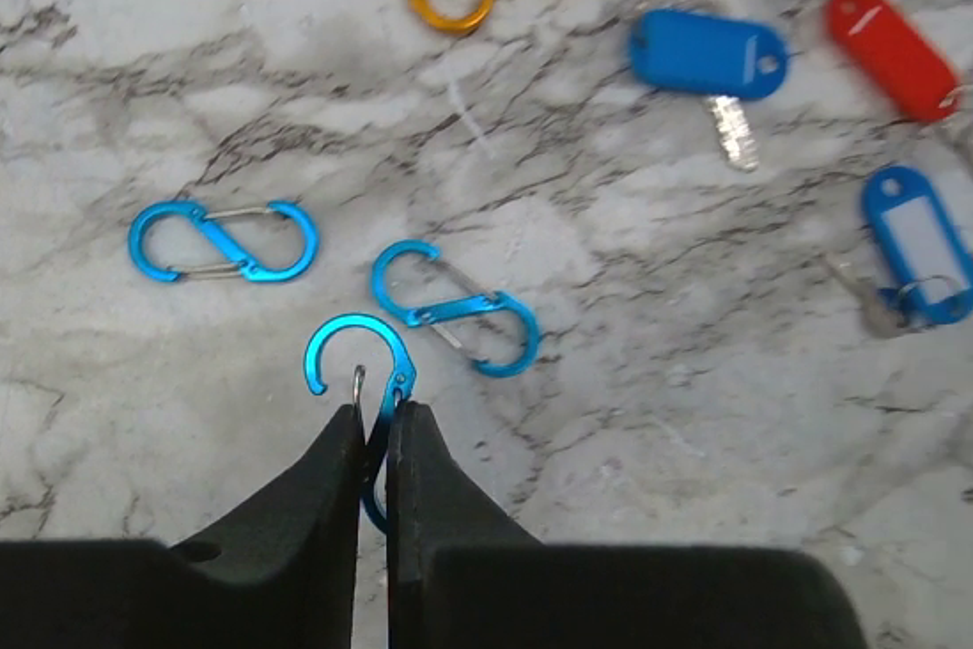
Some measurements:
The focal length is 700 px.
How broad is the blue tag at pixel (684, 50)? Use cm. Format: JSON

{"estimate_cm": 2.2}

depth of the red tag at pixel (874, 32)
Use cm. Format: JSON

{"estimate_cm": 19.8}

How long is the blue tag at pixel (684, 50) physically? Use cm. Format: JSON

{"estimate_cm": 4.7}

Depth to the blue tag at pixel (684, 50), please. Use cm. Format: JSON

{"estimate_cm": 19.5}

